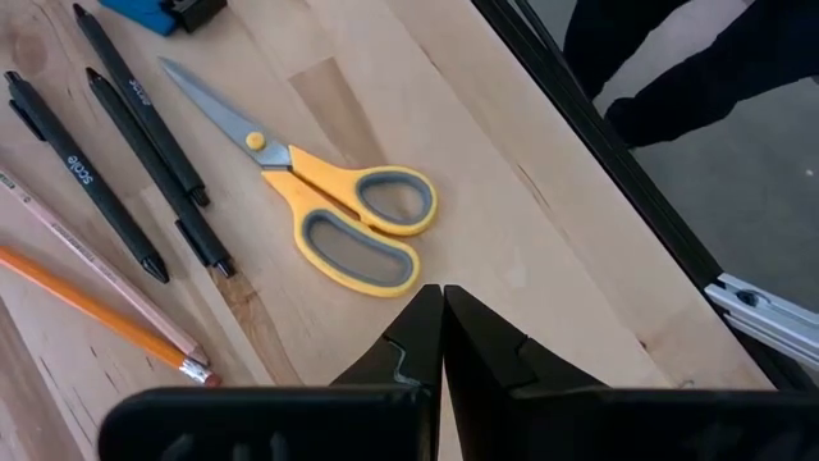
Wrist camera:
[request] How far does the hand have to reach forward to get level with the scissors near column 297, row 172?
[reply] Roughly 13.2 centimetres ahead of the tips.
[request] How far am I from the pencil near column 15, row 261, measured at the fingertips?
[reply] roughly 23.0 centimetres
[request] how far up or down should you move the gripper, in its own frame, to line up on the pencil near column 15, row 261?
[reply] You'd move 2.8 centimetres down.
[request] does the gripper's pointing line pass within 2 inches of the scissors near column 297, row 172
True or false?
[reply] false
